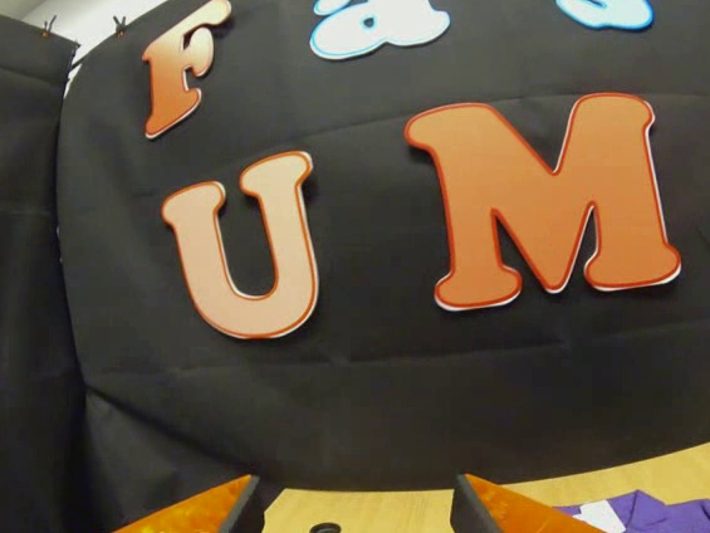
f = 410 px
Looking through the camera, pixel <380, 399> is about 63.8 cm away.
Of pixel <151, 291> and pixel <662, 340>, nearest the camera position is pixel <662, 340>.
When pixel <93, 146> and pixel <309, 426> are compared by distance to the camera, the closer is pixel <309, 426>.
